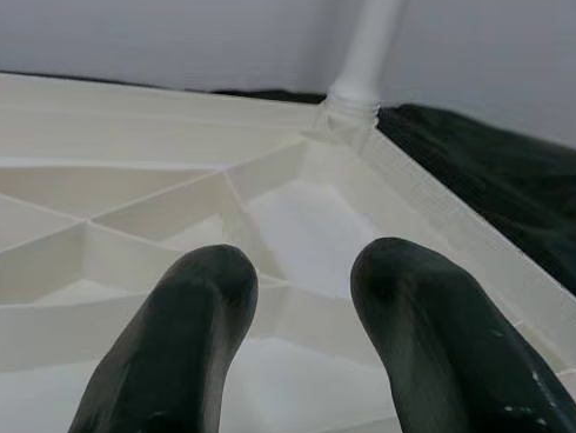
I want to know how far the point at (205, 234) is from the camera. No need to be exact.
28 cm.
Which object, the point at (33, 375) or the point at (227, 346), has more distance to the camera?
The point at (33, 375).
How far from the point at (205, 234) is the point at (240, 324)? No need to be exact.
20 cm.
camera to the point at (240, 324) distance pls
No need to be exact.
9 cm.
Depth of the point at (353, 181) from the viewer? No need to be exact.
37 cm.
Estimate the distance from the camera to the point at (404, 392). No need to be exact.
8 cm.
